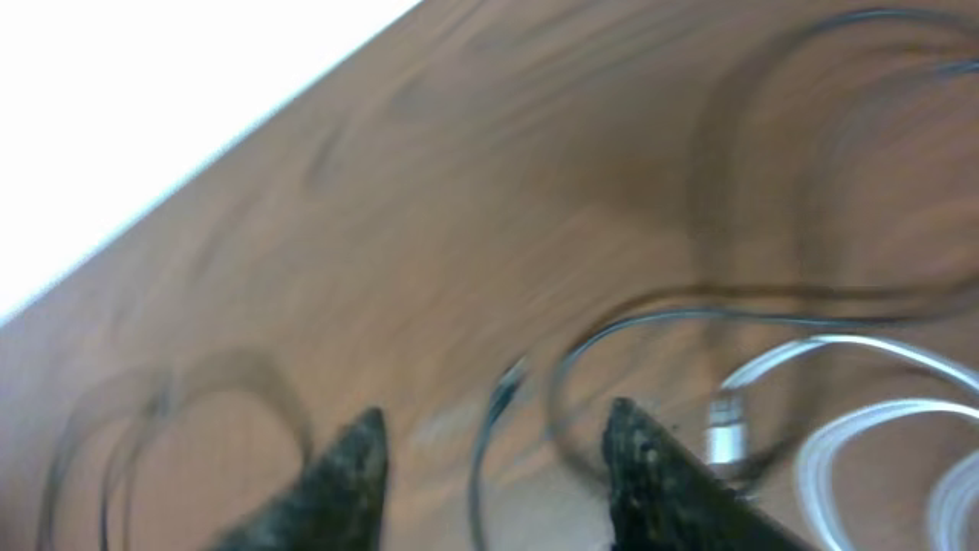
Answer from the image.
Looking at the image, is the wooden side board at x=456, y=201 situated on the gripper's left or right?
left

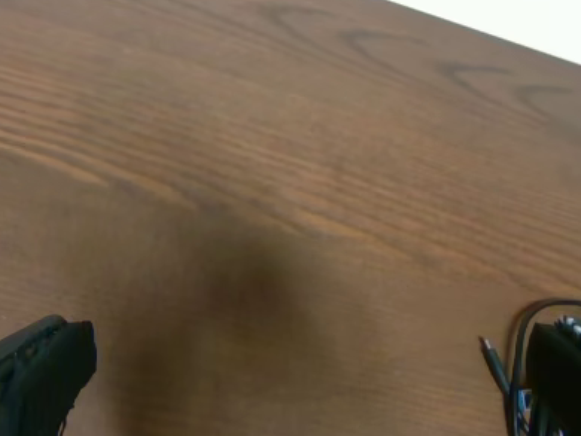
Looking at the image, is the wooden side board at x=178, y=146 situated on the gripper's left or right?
left

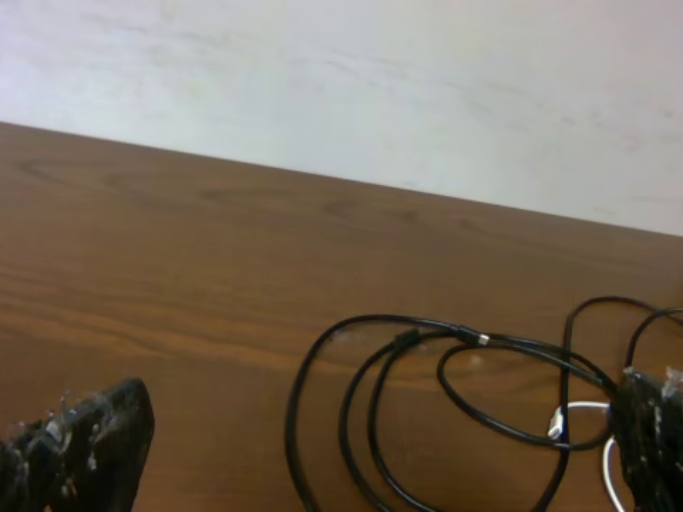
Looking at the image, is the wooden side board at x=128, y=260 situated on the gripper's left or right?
left

